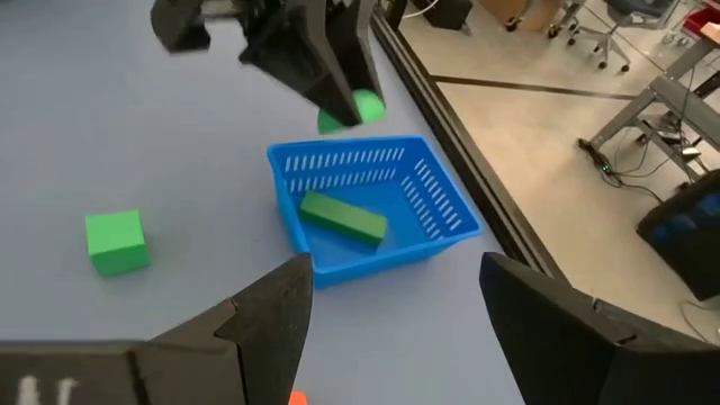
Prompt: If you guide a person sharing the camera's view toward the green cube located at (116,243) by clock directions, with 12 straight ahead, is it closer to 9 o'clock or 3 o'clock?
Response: 9 o'clock

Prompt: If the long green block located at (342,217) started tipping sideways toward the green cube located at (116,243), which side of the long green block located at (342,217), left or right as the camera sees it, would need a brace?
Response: left

